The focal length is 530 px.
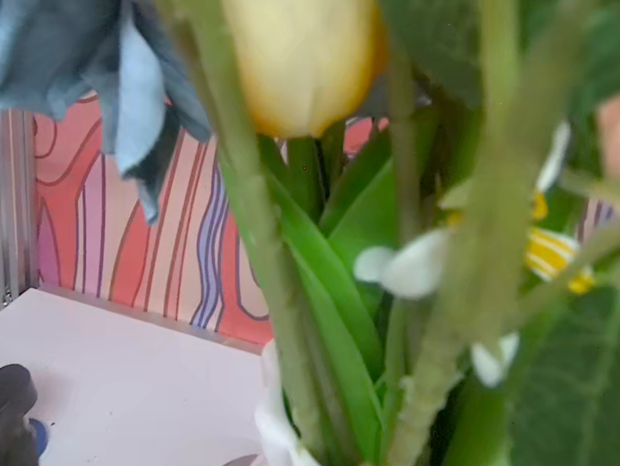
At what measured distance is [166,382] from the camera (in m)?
0.464

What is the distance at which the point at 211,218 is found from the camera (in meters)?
0.509

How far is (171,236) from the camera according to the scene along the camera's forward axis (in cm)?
52.4

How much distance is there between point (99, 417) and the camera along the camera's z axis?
1.391ft

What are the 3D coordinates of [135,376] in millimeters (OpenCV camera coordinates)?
(-150, 111, 465)

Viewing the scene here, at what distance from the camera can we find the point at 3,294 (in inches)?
21.87

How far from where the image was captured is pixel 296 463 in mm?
115

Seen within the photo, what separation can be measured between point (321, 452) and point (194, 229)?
419mm

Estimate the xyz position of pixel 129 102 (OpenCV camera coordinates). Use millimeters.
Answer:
(-32, -21, 88)

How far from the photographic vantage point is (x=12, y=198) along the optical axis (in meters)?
0.514

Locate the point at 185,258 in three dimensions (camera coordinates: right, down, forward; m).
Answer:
(-0.126, 0.021, 0.530)

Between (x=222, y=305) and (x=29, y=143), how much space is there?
0.815 ft

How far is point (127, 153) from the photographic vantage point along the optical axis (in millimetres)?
88

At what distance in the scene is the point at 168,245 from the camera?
529 mm

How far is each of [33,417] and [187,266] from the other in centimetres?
18.2

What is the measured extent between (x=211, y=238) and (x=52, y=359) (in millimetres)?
168
